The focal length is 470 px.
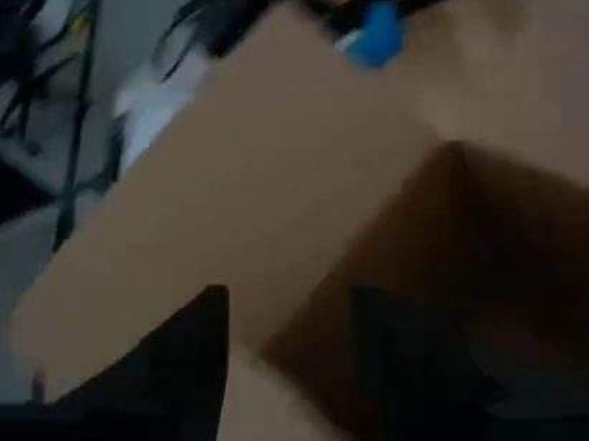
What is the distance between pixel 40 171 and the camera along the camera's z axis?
7.791 feet

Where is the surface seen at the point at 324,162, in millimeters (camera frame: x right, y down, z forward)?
(16, -33, 268)

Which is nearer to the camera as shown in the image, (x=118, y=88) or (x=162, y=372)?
(x=162, y=372)

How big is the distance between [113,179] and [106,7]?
272.4cm

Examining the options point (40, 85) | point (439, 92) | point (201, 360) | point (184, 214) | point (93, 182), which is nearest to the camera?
point (201, 360)

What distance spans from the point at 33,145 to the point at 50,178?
15.16 inches

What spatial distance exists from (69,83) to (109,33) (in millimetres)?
415

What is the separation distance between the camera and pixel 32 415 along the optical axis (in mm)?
32

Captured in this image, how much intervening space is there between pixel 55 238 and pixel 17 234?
1.024 feet

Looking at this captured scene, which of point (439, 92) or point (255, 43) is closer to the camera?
point (255, 43)

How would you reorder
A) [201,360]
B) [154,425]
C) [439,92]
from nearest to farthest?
[154,425] → [201,360] → [439,92]

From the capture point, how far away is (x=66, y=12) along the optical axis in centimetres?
314.0

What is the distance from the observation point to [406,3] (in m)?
0.73

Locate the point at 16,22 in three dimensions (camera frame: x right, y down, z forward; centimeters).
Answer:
(-159.0, -113.9, 249.4)

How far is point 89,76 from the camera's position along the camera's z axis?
8.718 feet

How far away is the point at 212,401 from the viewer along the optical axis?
3.26 inches

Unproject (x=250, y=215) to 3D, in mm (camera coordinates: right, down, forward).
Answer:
(-26, -3, 261)

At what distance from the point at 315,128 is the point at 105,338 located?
167 mm

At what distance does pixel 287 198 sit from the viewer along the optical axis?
264mm

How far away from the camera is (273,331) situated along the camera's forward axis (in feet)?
0.87

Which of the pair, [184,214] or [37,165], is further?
[37,165]

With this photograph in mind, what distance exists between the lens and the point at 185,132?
0.26 m

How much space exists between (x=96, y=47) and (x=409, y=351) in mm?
3184
